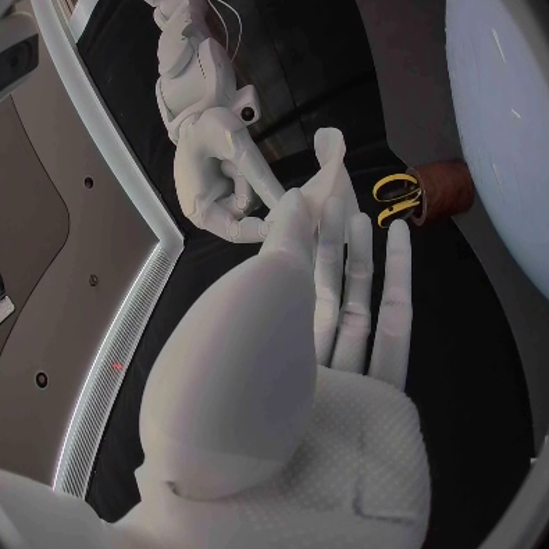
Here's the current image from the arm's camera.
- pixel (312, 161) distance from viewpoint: 111.4 centimetres
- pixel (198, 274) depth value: 121.7 centimetres
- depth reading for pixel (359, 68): 71.3 centimetres
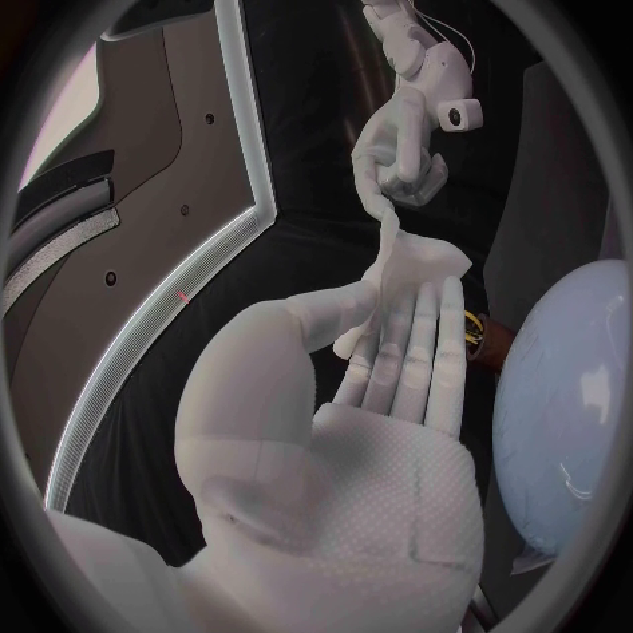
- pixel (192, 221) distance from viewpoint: 102.9 centimetres
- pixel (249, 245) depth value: 145.5 centimetres
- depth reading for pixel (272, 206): 155.0 centimetres
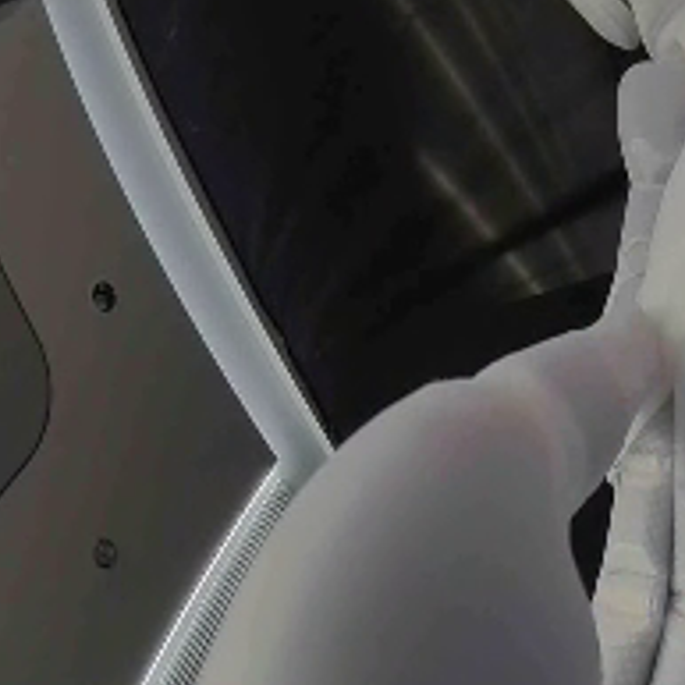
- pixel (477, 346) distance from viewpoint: 134.5 centimetres
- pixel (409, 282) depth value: 138.4 centimetres
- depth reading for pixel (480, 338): 133.2 centimetres
